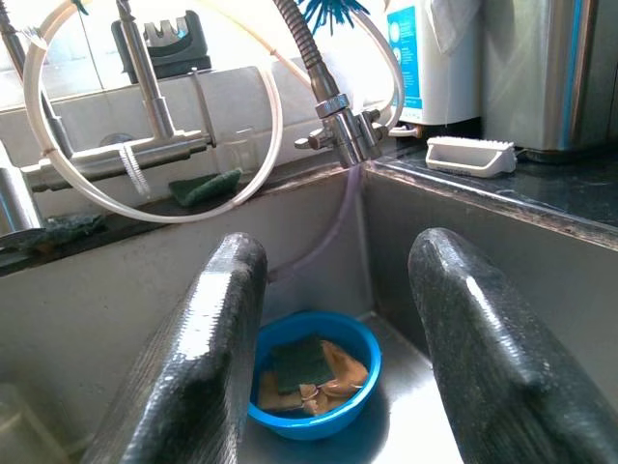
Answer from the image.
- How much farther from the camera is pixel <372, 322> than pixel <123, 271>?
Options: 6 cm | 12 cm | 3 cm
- 12 cm
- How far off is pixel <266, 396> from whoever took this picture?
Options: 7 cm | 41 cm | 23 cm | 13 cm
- 41 cm
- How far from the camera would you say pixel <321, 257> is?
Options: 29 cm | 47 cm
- 47 cm
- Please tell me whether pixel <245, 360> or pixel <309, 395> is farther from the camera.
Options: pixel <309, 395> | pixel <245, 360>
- pixel <309, 395>
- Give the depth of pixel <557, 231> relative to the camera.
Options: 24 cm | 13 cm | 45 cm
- 24 cm
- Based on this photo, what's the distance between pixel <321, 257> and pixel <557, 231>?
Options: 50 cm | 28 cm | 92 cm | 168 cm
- 28 cm
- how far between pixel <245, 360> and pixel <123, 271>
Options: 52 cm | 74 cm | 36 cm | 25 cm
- 36 cm
